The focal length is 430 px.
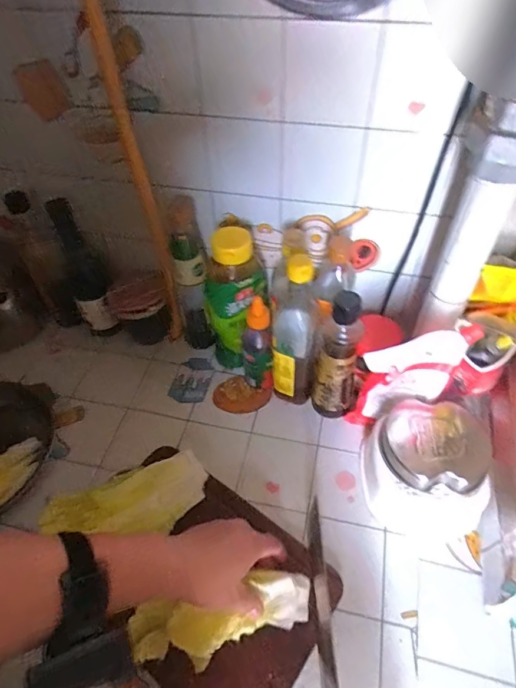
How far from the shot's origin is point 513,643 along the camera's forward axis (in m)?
0.47

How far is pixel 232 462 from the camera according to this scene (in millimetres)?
626

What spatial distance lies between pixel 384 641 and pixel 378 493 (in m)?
0.16

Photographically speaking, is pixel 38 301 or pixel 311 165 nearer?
pixel 311 165

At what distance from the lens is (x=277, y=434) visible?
2.105 ft

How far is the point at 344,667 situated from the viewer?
1.498 feet

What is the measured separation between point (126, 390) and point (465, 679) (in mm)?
565

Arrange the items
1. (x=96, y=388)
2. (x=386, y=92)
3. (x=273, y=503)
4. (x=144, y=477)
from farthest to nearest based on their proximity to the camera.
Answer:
(x=96, y=388) → (x=273, y=503) → (x=144, y=477) → (x=386, y=92)

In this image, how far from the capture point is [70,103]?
1.781 feet

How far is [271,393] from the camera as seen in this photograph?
2.229ft

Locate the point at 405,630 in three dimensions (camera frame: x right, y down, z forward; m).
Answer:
(0.164, 0.318, 0.477)

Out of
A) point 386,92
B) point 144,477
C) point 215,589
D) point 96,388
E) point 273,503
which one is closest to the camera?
point 215,589

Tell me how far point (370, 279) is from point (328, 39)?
0.31 m

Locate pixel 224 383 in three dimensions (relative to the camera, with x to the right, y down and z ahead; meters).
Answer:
(-0.055, 0.065, 0.700)

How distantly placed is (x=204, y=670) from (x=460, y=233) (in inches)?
20.72

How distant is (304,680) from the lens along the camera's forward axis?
452 mm

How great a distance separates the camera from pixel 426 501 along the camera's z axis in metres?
0.57

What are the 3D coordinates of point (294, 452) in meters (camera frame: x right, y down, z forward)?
(0.053, 0.157, 0.624)

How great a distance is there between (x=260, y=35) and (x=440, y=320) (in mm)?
396

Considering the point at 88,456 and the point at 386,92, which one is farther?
the point at 88,456

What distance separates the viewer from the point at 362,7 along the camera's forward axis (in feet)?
1.38

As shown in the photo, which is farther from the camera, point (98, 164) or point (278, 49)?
point (98, 164)

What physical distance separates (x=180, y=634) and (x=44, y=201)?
58.3 centimetres
